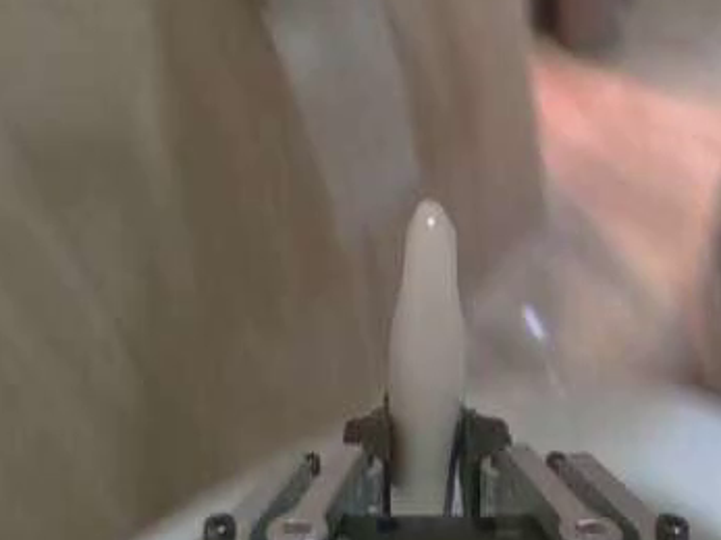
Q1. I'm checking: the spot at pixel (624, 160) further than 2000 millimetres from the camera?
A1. No

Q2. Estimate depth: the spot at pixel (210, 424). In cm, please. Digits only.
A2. 68.7

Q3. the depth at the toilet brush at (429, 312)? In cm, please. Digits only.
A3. 19.9

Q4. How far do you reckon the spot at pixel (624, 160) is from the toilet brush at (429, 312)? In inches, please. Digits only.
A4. 35.3

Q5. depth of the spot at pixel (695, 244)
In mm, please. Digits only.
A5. 892

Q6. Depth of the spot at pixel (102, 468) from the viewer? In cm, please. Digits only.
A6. 62.5

